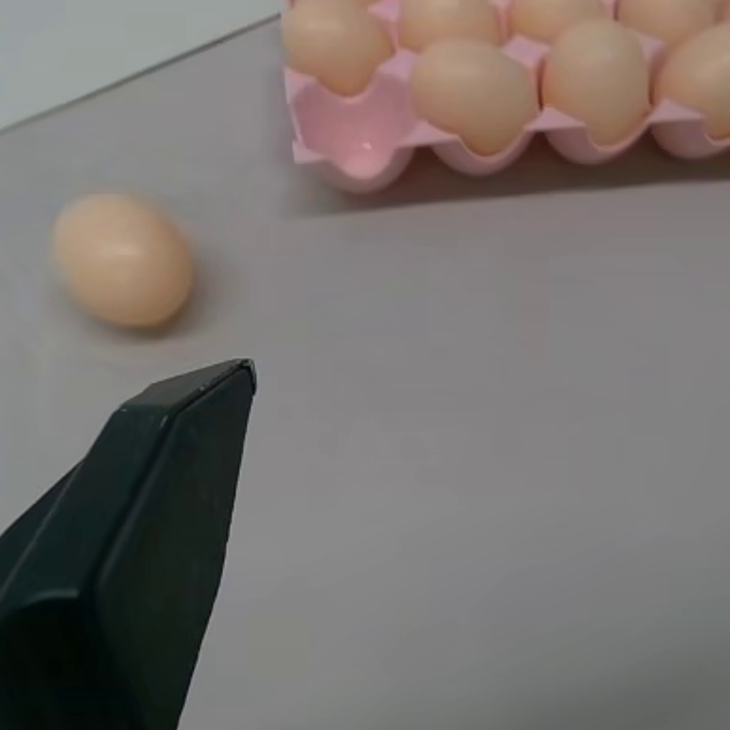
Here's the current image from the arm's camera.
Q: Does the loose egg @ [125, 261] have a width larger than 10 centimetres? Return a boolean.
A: False
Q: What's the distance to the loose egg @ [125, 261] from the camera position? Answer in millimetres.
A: 211 millimetres, roughly.
